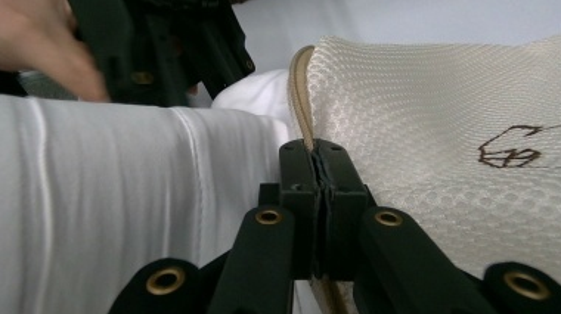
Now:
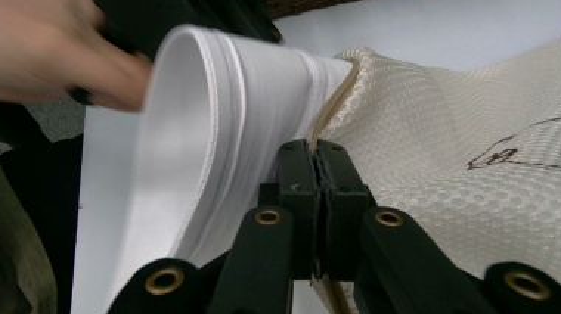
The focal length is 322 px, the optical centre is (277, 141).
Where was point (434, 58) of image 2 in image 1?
[447, 23]
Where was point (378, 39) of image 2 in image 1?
[384, 7]
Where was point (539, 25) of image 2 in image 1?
out of view
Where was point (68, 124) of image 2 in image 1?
hidden
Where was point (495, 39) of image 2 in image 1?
out of view
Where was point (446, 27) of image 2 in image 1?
out of view
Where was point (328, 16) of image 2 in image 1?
out of view
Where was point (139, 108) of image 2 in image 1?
moved
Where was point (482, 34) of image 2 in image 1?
out of view
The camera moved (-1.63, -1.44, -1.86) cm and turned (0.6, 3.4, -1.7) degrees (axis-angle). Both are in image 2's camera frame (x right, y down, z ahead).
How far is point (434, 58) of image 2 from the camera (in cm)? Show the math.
In image 1: (447, 23)
Lens distortion: small
Corrected for the turn = (447, 23) rotated by (-0.6, -3.4, 1.7) degrees = (426, 35)
Parallax in y = 35 - 58 = -23 px
Pixels from centre = 35 - 141 = -106 px
Depth = (focal length * move down - pixels from centre * move ahead) / parallax = (322 * (-1.44) - (-106) * (-1.86)) / (-23) = (-463.68 - 197.16) / (-23) = -660.84 / (-23) = 28.7 cm
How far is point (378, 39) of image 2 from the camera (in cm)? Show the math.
In image 1: (384, 7)
Lens distortion: small
Corrected for the turn = (384, 7) rotated by (-0.6, -3.4, 1.7) degrees = (367, 16)
Parallax in y = 16 - 39 = -23 px
Pixels from centre = 16 - 141 = -125 px
Depth = (focal length * move down - pixels from centre * move ahead) / parallax = (322 * (-1.44) - (-125) * (-1.86)) / (-23) = (-463.68 - 232.5) / (-23) = -696.18 / (-23) = 30.3 cm
